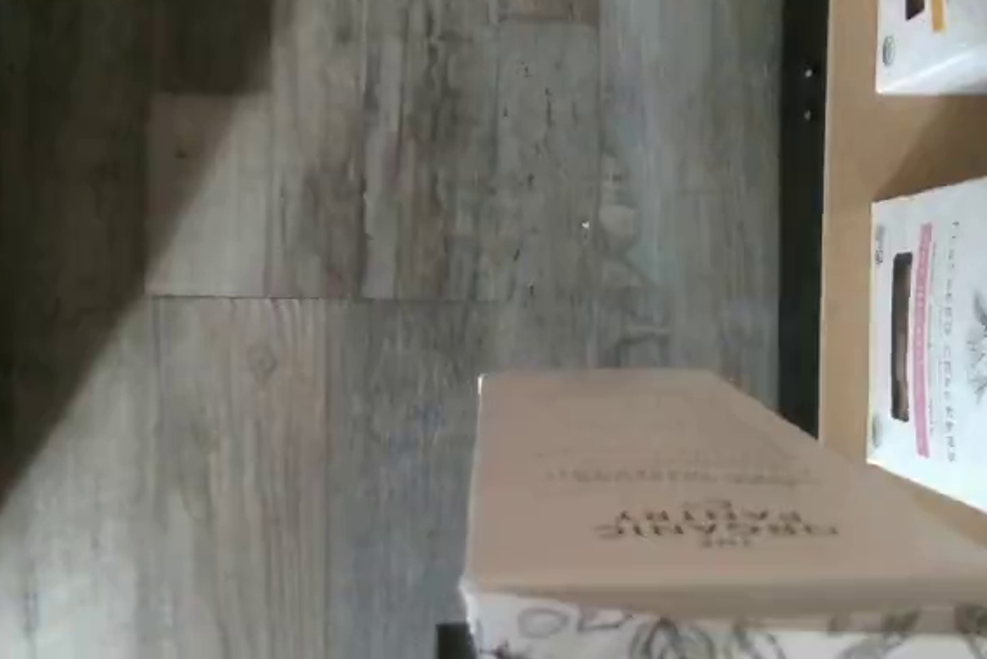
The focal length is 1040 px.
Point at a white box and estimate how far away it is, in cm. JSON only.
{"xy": [930, 433], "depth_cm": 41.2}
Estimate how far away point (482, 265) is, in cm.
55.0
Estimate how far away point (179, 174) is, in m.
0.550
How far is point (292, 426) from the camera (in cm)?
54.7
